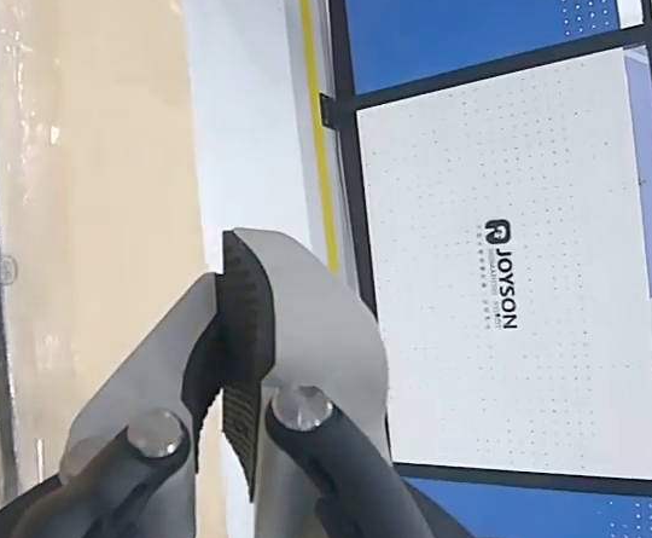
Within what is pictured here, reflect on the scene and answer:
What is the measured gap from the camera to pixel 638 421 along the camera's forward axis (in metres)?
2.015

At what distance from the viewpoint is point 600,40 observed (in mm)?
1694

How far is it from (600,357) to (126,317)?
2078 millimetres

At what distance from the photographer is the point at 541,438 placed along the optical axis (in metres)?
2.166

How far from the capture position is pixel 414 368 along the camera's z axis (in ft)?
7.590

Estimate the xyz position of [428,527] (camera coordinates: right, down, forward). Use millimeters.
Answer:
(12, 33, 76)

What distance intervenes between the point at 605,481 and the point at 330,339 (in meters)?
2.312

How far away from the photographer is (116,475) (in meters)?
0.075

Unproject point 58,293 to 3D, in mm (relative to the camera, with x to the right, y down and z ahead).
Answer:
(-91, 11, 188)

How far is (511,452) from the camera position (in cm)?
221.6

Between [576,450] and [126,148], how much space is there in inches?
86.96

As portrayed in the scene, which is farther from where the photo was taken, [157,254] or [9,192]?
[157,254]

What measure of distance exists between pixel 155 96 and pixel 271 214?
60.80 inches

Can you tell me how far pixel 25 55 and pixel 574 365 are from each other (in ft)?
7.059

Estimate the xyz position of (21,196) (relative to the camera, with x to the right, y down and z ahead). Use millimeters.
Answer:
(-100, -21, 177)

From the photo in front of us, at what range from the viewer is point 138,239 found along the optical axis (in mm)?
225

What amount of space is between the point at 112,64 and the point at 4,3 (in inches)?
1.95

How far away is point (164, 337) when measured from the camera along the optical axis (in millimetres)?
100

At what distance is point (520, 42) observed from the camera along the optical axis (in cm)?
181.3
